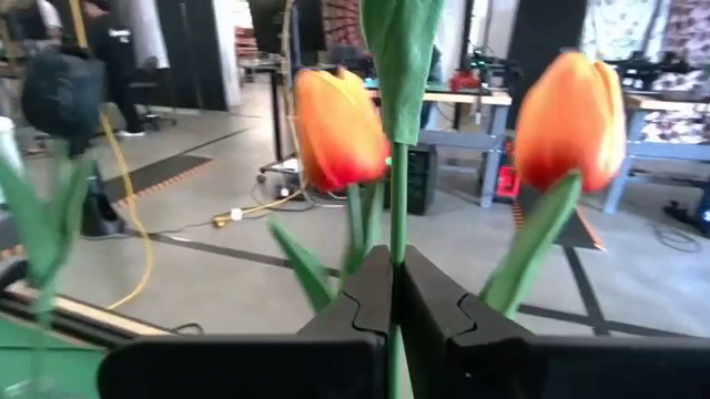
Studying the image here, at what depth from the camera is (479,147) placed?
9.229ft

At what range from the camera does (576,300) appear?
6.062 ft

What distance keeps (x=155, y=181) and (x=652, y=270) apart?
3989 millimetres

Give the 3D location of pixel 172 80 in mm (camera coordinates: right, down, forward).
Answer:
(-2856, -1857, 5442)

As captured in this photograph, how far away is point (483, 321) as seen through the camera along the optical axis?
62 millimetres

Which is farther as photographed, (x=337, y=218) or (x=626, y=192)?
(x=626, y=192)

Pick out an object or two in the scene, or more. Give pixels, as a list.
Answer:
- green stem (396,211)

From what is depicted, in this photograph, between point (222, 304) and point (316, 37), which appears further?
point (316, 37)

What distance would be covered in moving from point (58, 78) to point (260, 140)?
4.995 metres

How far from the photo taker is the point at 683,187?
10.554 feet

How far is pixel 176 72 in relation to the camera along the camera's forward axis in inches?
213.06

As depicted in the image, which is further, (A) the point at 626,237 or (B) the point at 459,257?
(A) the point at 626,237

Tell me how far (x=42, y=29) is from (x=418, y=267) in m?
5.039

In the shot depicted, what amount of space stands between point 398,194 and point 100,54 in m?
5.379

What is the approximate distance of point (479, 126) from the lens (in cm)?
300.8

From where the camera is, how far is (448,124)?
10.251 feet

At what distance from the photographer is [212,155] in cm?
429.8

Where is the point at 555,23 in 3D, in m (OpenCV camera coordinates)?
(1.696, -1.539, 3.068)
